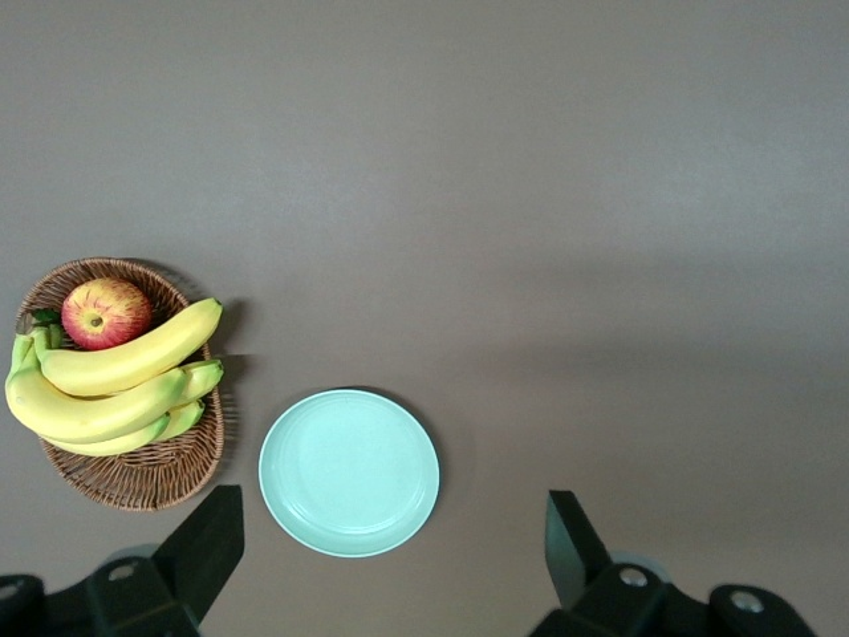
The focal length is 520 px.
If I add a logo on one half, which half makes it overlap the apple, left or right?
left
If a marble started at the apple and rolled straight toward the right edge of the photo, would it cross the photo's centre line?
yes
